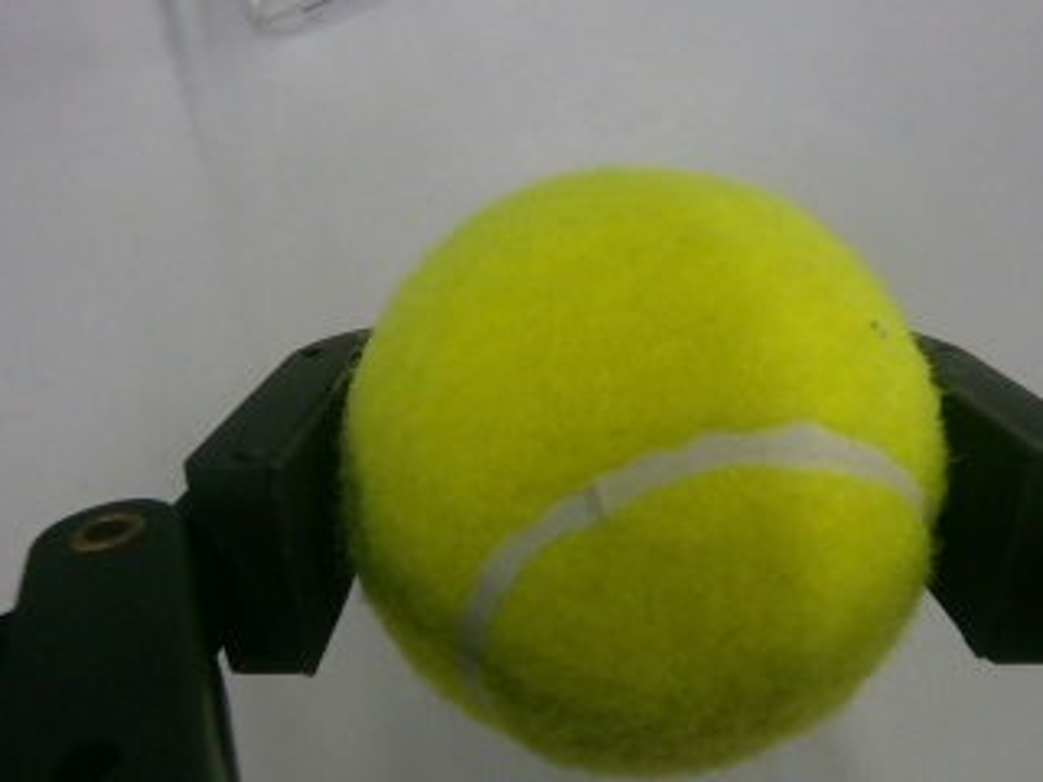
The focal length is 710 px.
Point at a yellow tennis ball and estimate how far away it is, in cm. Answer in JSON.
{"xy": [643, 444], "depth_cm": 6.3}
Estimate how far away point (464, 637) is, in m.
0.07
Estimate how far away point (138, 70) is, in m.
0.20
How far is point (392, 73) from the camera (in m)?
0.19
